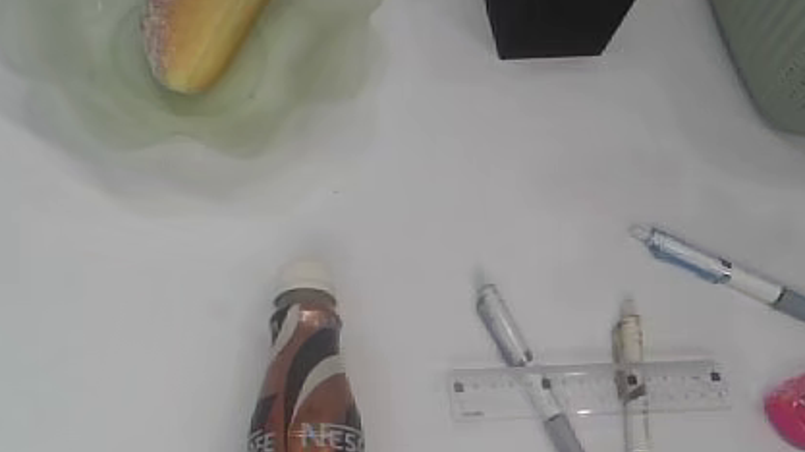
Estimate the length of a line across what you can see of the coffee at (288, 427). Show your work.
True size ≈ 5.3 cm
Edges: (249, 427), (361, 427)
Size in the image = 361 - 249 = 112 px
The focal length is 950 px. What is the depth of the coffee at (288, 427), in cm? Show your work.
Distance from the camera = focal length · true size / size in the image = 950 · 5.3 / 112 = 45.0 cm
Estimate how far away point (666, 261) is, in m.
0.571
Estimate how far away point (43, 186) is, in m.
0.528
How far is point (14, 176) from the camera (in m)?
0.528
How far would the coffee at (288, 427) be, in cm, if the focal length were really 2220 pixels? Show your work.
Distance from the camera = focal length · true size / size in the image = 2220 · 5.3 / 112 = 105.1 cm
